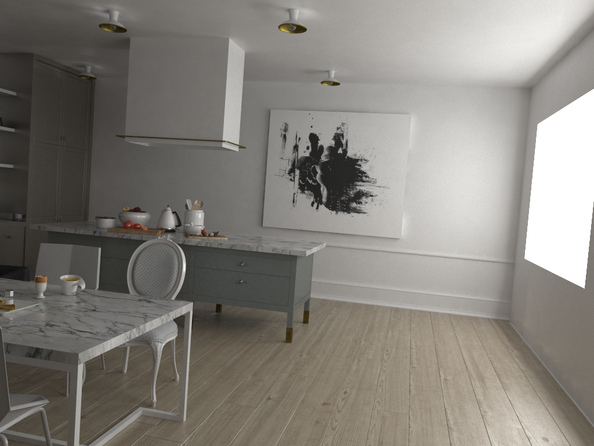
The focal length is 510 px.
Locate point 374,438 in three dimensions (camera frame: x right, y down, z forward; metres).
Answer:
(0.37, 1.03, 2.46)

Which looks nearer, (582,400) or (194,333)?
(582,400)

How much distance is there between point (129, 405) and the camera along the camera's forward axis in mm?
2630

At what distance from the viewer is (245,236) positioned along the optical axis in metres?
4.62

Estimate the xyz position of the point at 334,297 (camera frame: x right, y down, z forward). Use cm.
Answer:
(42, 82, 570)

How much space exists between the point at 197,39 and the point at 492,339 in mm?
3594

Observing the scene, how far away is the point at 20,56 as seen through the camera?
529 centimetres

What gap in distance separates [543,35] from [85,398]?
3.73 meters

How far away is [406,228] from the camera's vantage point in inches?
218

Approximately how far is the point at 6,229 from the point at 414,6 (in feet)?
14.2

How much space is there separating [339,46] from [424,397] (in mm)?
2796

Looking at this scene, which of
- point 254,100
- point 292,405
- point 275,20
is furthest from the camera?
point 254,100

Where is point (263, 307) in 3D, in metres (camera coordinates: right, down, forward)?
(-0.26, 0.65, 3.96)

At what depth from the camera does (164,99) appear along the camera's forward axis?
437 centimetres

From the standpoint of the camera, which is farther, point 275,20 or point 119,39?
point 119,39

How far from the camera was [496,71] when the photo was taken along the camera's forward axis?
467 centimetres

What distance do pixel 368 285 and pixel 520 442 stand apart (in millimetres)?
3147

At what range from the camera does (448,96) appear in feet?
17.7

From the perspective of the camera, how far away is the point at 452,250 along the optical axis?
5.43m

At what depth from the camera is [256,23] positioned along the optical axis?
3.82 m

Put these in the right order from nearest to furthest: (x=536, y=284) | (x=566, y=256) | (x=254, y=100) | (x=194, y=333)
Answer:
(x=194, y=333), (x=536, y=284), (x=566, y=256), (x=254, y=100)

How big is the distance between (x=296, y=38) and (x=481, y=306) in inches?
129

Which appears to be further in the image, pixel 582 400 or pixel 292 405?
pixel 582 400
